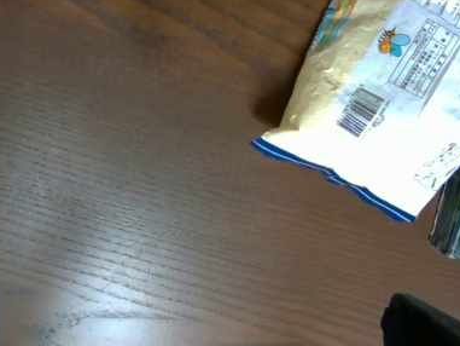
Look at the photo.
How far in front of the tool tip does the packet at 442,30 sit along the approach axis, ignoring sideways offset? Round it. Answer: 15 cm
